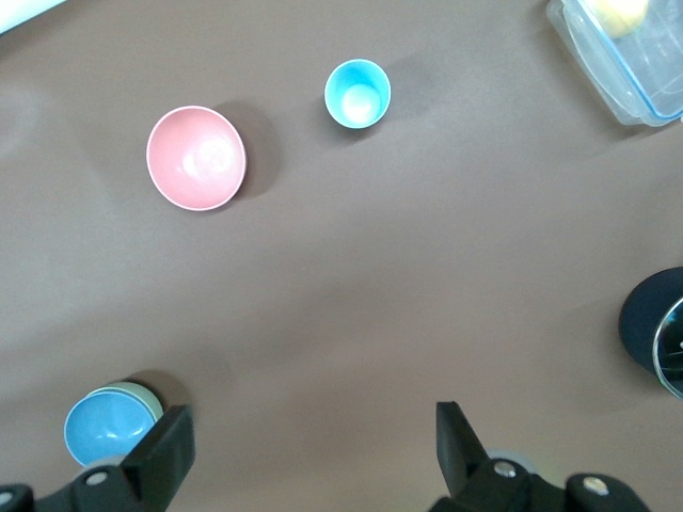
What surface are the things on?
A plain grey-brown surface

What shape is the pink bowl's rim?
The pink bowl's rim is round.

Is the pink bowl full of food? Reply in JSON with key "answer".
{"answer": "no"}

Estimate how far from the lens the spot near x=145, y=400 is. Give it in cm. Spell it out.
sixty-three centimetres

